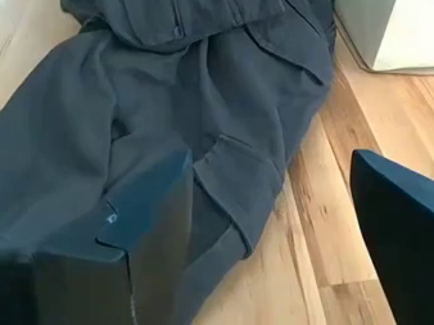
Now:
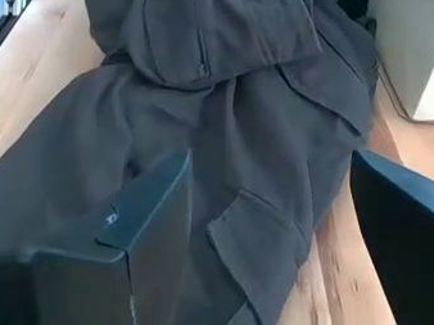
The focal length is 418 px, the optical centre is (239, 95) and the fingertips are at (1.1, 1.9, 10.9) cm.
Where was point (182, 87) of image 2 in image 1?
[159, 50]
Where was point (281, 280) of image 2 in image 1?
[261, 205]
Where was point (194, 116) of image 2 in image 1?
[172, 75]
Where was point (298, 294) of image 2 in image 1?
[276, 220]
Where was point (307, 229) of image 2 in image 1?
[280, 163]
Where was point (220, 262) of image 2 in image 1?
[206, 195]
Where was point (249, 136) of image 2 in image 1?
[223, 90]
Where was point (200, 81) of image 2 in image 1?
[176, 42]
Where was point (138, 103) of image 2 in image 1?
[118, 66]
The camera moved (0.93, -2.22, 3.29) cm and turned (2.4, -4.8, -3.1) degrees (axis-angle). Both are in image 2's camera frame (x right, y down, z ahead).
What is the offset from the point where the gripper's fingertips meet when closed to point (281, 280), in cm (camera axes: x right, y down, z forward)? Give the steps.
Match in image 1: (261, 205)
Lens distortion: small
Without the rotation = (261, 205) rotated by (-2.4, 4.8, 3.1) degrees = (290, 227)
Disparity in y = 227 - 280 = -53 px
Pixels from centre = 227 - 95 = 132 px
Depth = (focal length * move down - pixels from centre * move ahead) / disparity = (418 * (-2.22) - 132 * 3.29) / (-53) = (-927.96 - 434.28) / (-53) = -1362.24 / (-53) = 25.7 cm
Right of the camera = (x - centre x) * depth / focal length = (281 - 239) * 25.7 / 418 = 2.6 cm
Down from the camera = (y - centre y) * depth / focal length = (280 - 95) * 25.7 / 418 = 11.4 cm
Offset = (right, down, depth) - fingertips = (2.6, 11.4, 25.7) - (1.1, 1.9, 10.9) = (1.5, 9.5, 14.8) cm
Would closing now pinch that exact spot? no
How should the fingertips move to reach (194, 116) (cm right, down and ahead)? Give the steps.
Match in image 1: (172, 75)
Lens distortion: small
Without the rotation = (172, 75) rotated by (-2.4, 4.8, 3.1) degrees = (208, 90)
Disparity in y = 90 - 116 = -26 px
Pixels from centre = 90 - 95 = -5 px
Depth = (focal length * move down - pixels from centre * move ahead) / disparity = (418 * (-2.22) - (-5) * 3.29) / (-26) = (-927.96 - (-16.45)) / (-26) = -911.51 / (-26) = 35.1 cm
Right of the camera = (x - centre x) * depth / focal length = (194 - 239) * 35.1 / 418 = -3.8 cm
Down from the camera = (y - centre y) * depth / focal length = (116 - 95) * 35.1 / 418 = 1.8 cm
Offset = (right, down, depth) - fingertips = (-3.8, 1.8, 35.1) - (1.1, 1.9, 10.9) = (-4.9, -0.1, 24.2) cm
Would closing now pinch that exact spot? no
